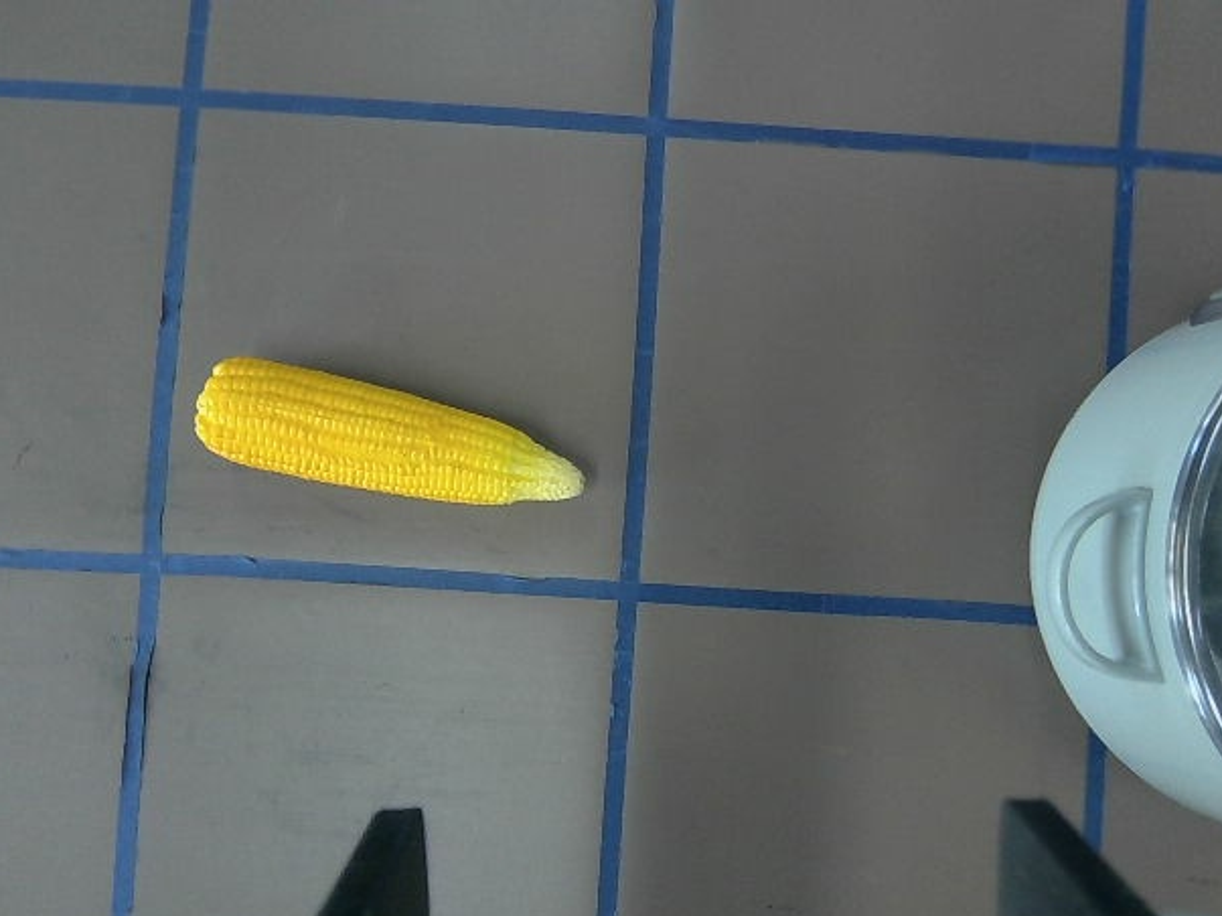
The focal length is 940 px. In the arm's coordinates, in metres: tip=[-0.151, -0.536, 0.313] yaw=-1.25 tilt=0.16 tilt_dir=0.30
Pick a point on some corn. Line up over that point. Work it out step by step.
Corn: at (373, 430)
Going straight down, the gripper lands at: (655, 635)
Offset right in the picture: about -0.130 m
Offset up in the picture: about 0.099 m
Picture right, in the arm's axes = (cos(yaw), sin(yaw)) = (cos(-1.25), sin(-1.25)) = (0.315, -0.949)
Picture up, in the arm's axes = (-sin(yaw), cos(yaw)) = (0.949, 0.315)
Move = offset right * picture right + offset up * picture up = -0.130 * (0.315, -0.949) + 0.099 * (0.949, 0.315) = (0.053, 0.155) m
Goal = tip + move = (-0.151, -0.536) + (0.053, 0.155) = (-0.098, -0.381) m
Distance to move = sqrt(0.053^2 + 0.155^2) = 0.164 m
Lined up to begin with (within 0.02 m)? 0.164 >= 0.02, so no
